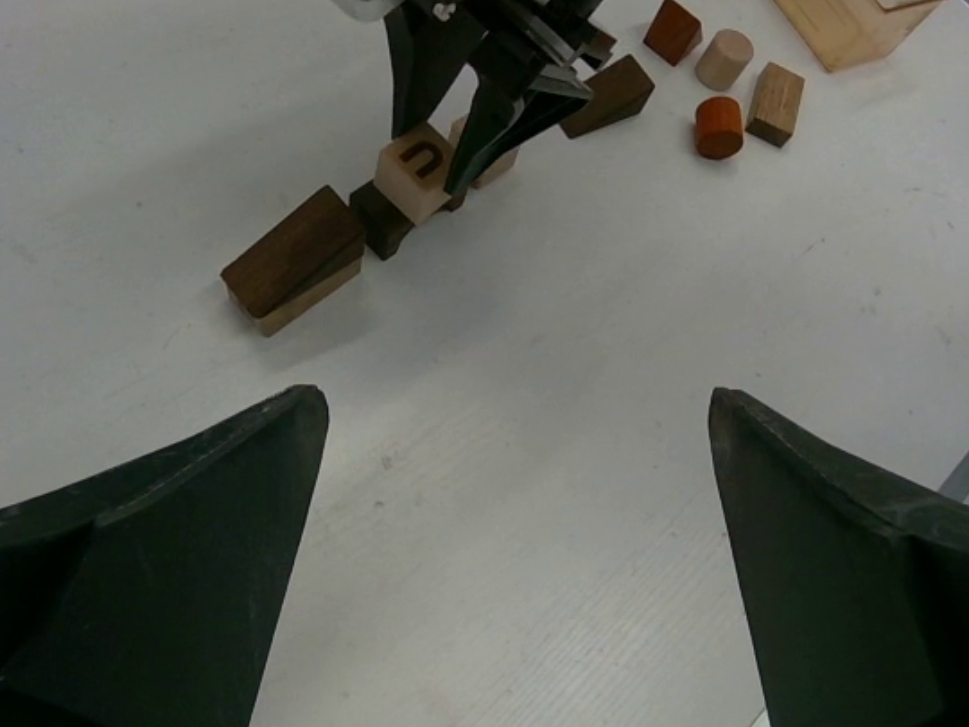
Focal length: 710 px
Someone behind the camera is looking at the dark wedge. Which way should they turn their head to see the tan block at pixel (776, 103), left or right? Return JSON.
Answer:
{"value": "right"}
Viewed in portrait after a clockwise quarter-turn, does the pale cylinder at pixel (724, 58) lie toward the top or bottom? Return JSON.
Answer:
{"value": "bottom"}
To keep the pale cylinder at pixel (724, 58) in the shot while discarding one half, right or left, which half goes? Return JSON.
Answer:
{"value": "left"}
